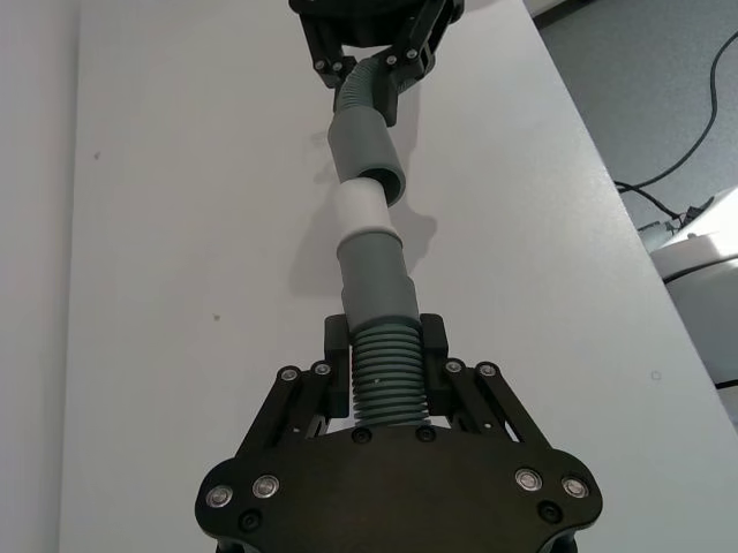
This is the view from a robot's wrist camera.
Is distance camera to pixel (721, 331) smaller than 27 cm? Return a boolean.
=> False
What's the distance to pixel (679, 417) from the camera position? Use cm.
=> 25.4 cm.
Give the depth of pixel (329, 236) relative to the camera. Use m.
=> 0.374 m.
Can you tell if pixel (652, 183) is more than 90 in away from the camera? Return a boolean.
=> False
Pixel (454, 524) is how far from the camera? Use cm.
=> 8.9 cm.
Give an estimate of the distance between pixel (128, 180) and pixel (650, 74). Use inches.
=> 51.2 in.
